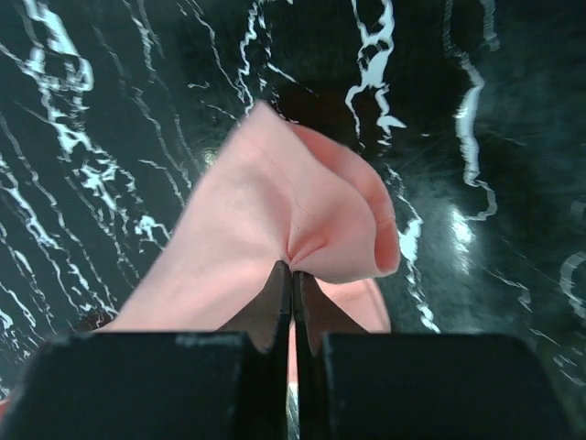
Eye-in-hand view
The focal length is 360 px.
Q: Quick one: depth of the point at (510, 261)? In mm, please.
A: 196 mm
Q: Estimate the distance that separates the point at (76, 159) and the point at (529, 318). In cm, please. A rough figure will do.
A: 32 cm
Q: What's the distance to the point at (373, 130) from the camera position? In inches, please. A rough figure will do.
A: 7 in
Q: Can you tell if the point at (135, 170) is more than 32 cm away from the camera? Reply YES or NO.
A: NO
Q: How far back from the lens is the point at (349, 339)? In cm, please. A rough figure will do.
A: 3 cm
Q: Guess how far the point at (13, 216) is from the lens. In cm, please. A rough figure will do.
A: 33 cm
